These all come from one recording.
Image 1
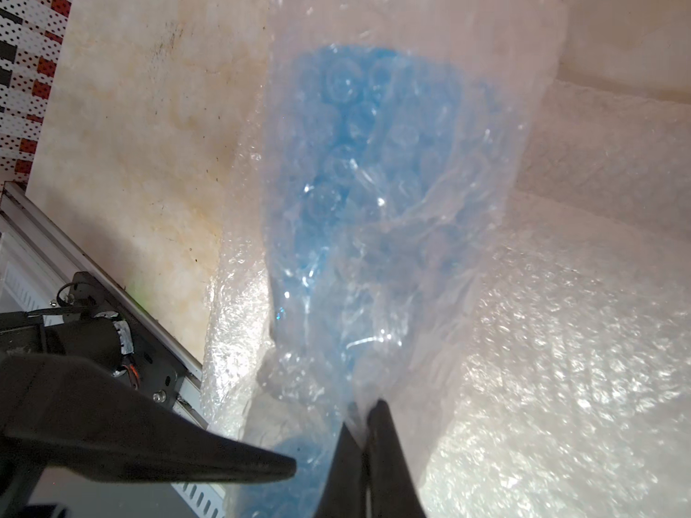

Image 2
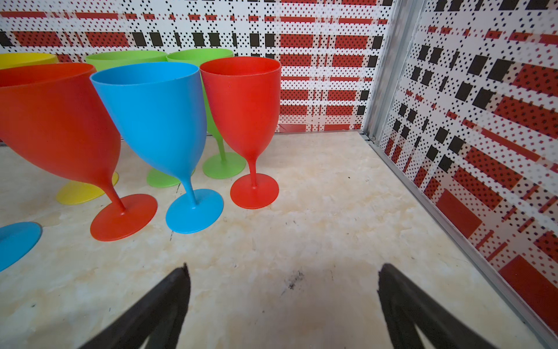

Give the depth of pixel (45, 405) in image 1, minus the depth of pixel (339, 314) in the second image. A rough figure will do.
-0.09 m
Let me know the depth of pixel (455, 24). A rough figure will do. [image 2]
0.30 m
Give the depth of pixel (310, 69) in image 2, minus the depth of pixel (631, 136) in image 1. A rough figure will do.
0.27 m
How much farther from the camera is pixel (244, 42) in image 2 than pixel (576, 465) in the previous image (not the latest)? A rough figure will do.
0.23 m
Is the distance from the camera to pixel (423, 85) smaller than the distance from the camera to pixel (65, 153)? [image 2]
No
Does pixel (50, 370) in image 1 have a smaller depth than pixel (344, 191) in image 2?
Yes
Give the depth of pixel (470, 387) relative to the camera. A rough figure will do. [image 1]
0.20 m
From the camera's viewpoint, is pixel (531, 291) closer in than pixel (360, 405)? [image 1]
No
